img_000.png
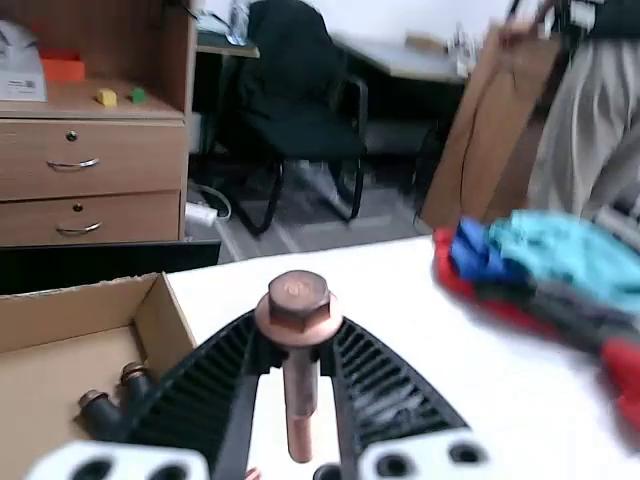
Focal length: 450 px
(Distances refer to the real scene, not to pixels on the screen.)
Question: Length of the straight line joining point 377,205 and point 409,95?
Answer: 69.2 centimetres

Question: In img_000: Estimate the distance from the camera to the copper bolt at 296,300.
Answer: 11.5 centimetres

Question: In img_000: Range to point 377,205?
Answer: 261.7 centimetres

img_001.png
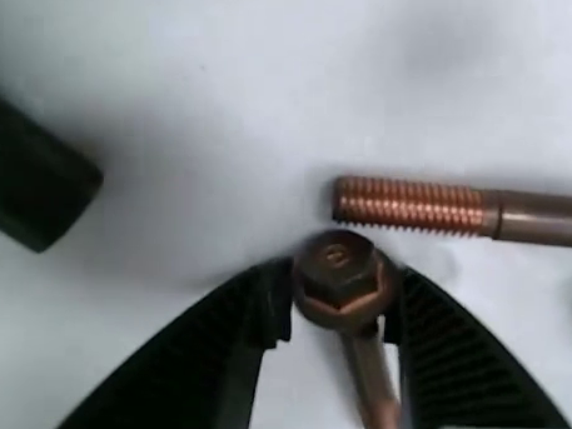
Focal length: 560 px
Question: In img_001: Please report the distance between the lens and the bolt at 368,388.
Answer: 14.9 centimetres

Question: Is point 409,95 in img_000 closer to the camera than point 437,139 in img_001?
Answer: nope

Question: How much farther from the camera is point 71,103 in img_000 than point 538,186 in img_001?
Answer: 102.1 centimetres

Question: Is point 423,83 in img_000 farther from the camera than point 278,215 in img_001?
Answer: yep

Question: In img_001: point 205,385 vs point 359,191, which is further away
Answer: point 359,191

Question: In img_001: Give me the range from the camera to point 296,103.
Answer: 11.1 centimetres

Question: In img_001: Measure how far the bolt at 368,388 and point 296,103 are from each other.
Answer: 8.0 centimetres

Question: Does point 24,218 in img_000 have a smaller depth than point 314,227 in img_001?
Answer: nope

